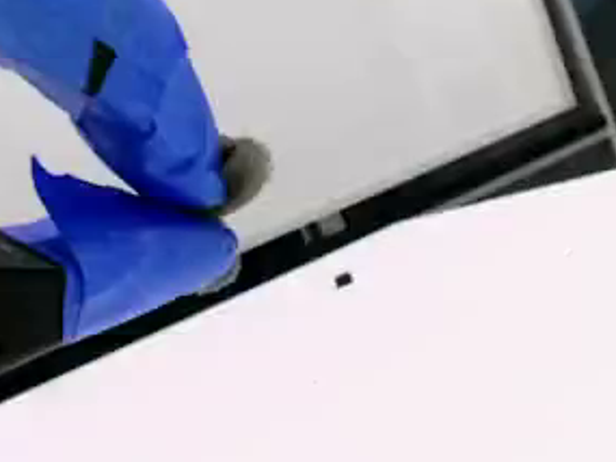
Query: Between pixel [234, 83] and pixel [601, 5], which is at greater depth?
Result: Pixel [601, 5]
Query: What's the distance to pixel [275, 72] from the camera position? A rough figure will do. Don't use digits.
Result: Eighty-five centimetres
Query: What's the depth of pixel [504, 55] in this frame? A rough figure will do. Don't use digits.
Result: Ninety-six centimetres
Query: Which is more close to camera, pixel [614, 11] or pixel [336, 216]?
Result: Pixel [336, 216]
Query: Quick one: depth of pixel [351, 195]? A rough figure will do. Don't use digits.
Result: Eighty-eight centimetres
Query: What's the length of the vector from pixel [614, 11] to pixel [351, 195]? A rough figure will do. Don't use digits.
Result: Seventy-six centimetres
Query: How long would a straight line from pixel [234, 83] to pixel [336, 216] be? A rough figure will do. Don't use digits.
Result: Seventeen centimetres
